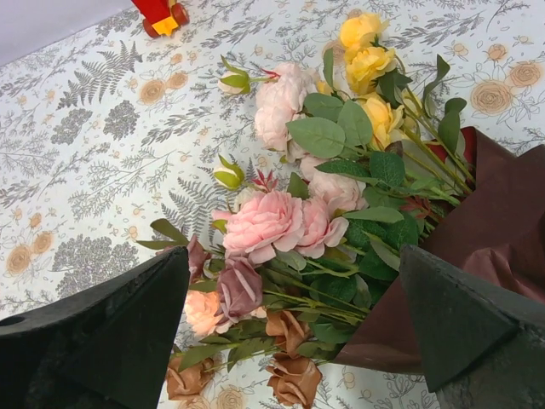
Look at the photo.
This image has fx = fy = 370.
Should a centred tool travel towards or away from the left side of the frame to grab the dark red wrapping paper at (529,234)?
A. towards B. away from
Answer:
B
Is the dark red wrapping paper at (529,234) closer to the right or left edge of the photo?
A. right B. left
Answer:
A
